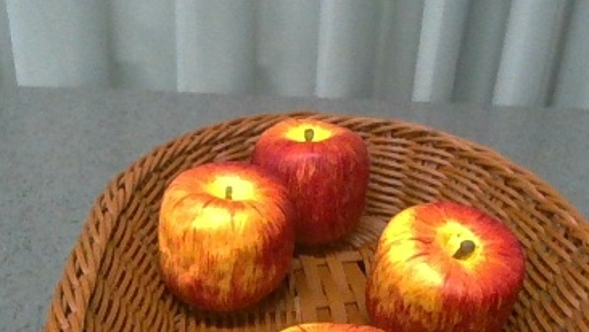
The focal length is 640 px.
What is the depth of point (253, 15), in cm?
64.2
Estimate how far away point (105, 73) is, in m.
0.681
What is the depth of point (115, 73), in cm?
70.0
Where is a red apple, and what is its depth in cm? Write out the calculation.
Location: (321, 158)
Edge pixels: (290, 119), (352, 230)
Span in pixels = √((352 - 290)² + (230 - 119)²) = 127 px
Real span ≈ 7.4 cm
Depth = focal length · real span / span in pixels = 640 · 7.4 / 127 = 37.3 cm
